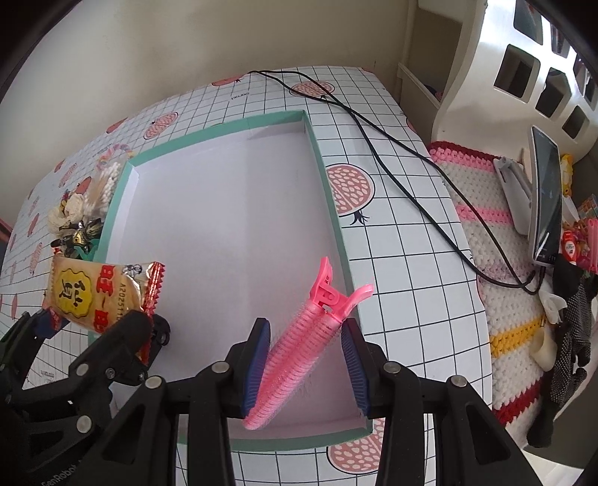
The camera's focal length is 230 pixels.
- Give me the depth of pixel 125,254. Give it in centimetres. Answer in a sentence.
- I'd say 24.2 centimeters.
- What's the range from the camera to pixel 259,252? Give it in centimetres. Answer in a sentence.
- It's 23.5 centimeters away.
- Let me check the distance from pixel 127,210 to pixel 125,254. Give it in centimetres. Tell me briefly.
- Approximately 8.3 centimeters.
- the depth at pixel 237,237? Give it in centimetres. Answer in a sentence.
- It's 24.2 centimeters away.
